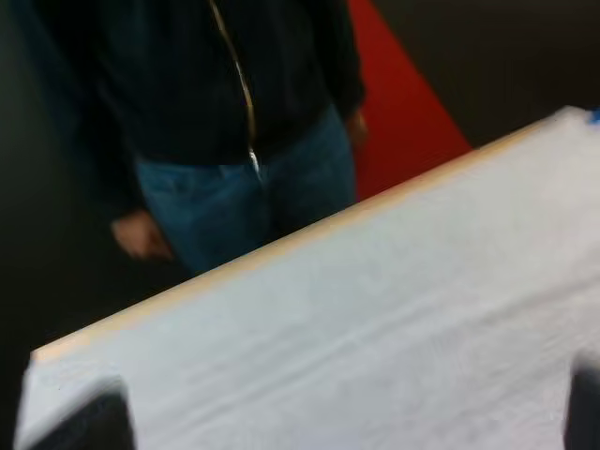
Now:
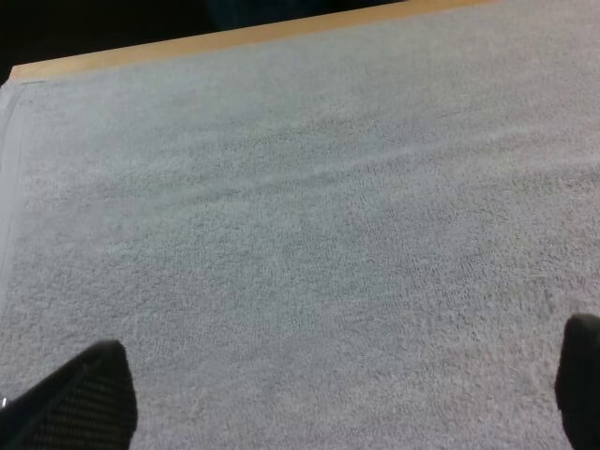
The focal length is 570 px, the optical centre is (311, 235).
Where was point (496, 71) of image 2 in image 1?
[402, 236]
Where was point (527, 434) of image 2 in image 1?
out of view
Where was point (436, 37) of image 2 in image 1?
[354, 221]
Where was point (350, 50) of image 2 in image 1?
[294, 247]
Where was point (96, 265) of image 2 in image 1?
out of view
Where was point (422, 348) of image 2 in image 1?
out of view
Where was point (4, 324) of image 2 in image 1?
out of view
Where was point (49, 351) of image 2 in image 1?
out of view
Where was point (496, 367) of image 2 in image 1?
out of view
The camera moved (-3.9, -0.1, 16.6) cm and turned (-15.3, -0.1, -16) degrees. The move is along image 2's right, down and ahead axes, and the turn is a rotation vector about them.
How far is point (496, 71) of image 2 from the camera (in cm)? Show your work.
In image 1: (402, 236)
Lens distortion: small
Corrected for the turn = (402, 236) rotated by (15.3, 0.1, 16) degrees = (423, 109)
Disparity in x = 423 − 496 = -73 px
Pixels from centre = 423 − 311 = 112 px
Depth = (focal length × move right − pixels from centre × move ahead) / disparity = (570 × (-3.9) − 112 × 16.6) / (-73) = (-2223 − 1859.2) / (-73) = -4082.2 / (-73) = 55.9 cm
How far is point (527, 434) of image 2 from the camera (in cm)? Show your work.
In image 1: out of view, so can't triangulate
Depth ≈ 31.4 cm
